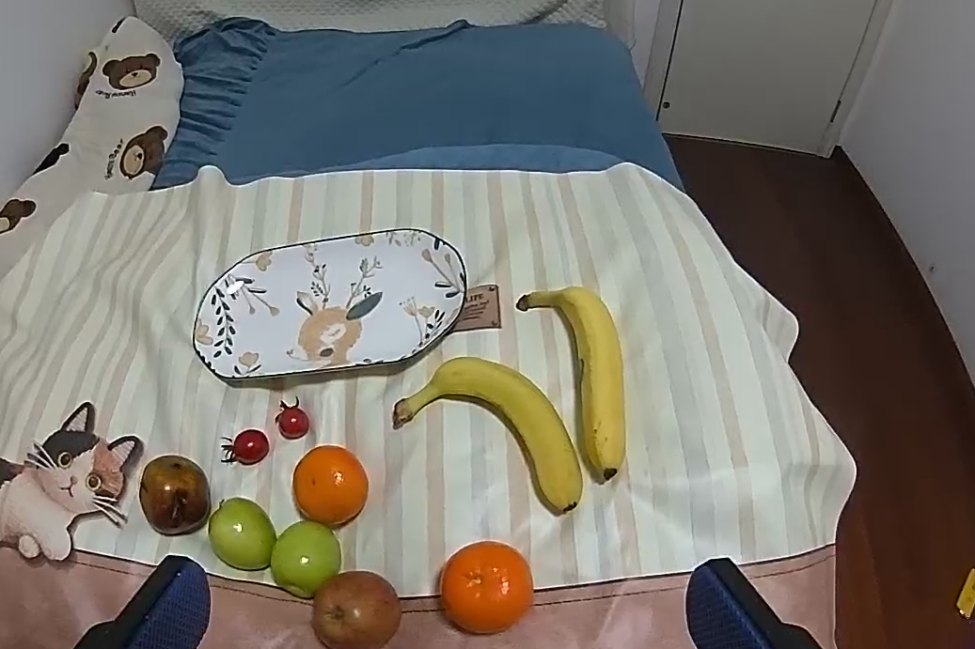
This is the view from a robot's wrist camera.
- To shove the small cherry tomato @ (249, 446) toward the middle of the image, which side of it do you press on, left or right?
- left
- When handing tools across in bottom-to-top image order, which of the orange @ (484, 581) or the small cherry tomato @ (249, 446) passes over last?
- the small cherry tomato
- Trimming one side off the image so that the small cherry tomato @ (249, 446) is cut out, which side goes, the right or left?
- left
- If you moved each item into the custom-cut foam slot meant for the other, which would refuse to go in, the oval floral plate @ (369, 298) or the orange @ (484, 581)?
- the oval floral plate
